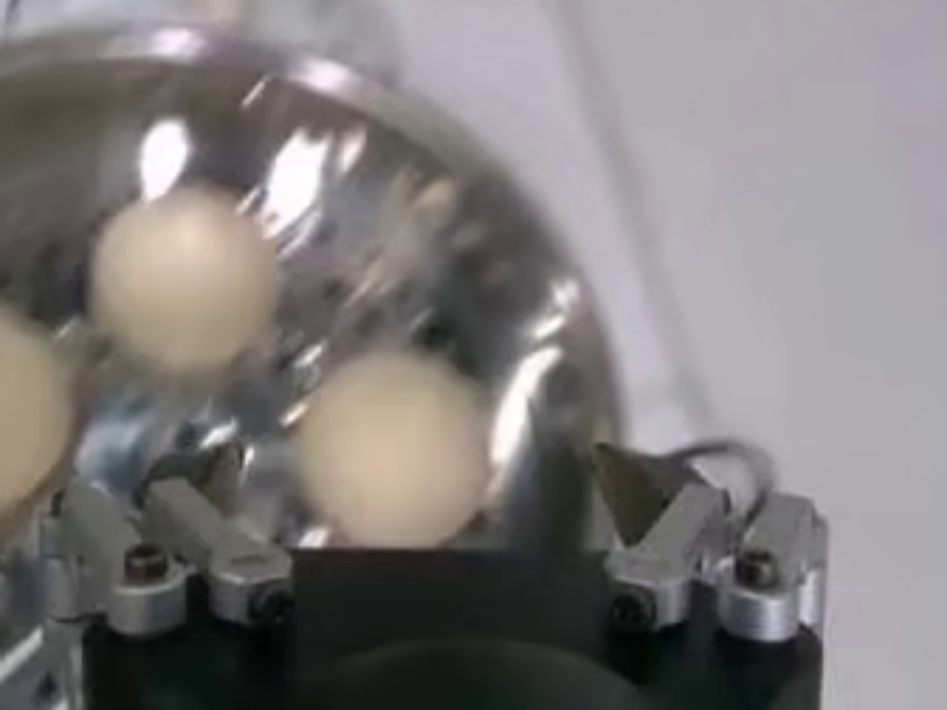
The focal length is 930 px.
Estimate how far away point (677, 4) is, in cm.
65.2
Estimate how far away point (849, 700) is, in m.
0.457
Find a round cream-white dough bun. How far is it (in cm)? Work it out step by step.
Pixel: (395, 435)
Edges: (297, 450), (486, 450)
Size in pixels = 486 − 297 = 189 px
True size ≈ 7.1 cm
Distance = focal length × true size ÷ size in pixels = 930 × 7.1 ÷ 189 = 34.9 cm
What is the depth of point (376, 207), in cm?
42.2
